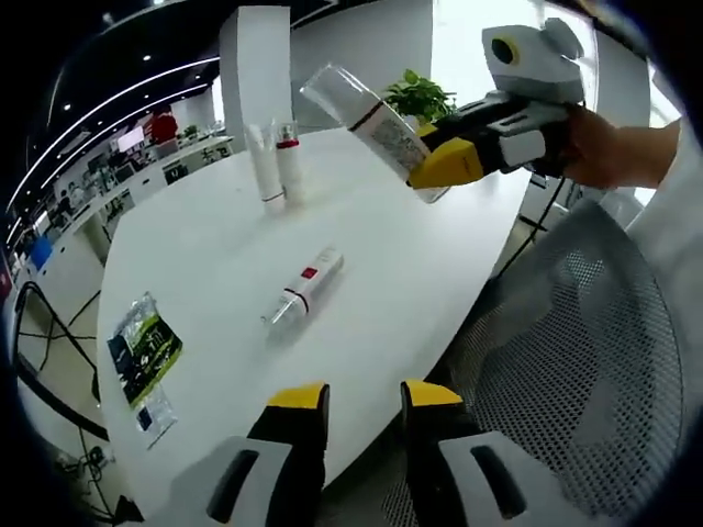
closest between the spot at [397, 100] and the spot at [224, 174] = spot at [224, 174]
the spot at [271, 394]-the spot at [374, 126] closer to camera = spot at [374, 126]
the spot at [271, 394] / the spot at [405, 176] distance (inches) = 7.9
